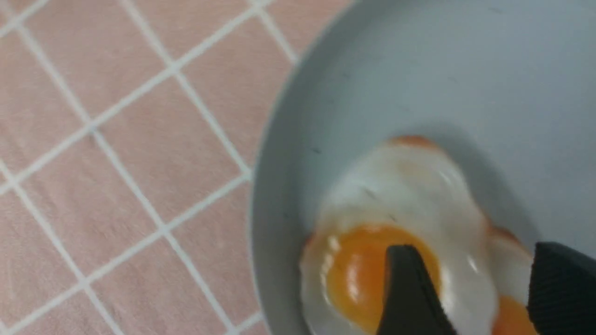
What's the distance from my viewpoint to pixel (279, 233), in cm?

approximately 15.6cm

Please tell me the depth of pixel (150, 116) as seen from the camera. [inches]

approximately 6.5in

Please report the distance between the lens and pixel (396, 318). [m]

approximately 0.086m

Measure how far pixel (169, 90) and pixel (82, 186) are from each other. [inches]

approximately 2.0in

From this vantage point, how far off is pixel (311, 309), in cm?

approximately 16.3cm

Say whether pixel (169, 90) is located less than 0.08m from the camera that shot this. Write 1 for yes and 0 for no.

0

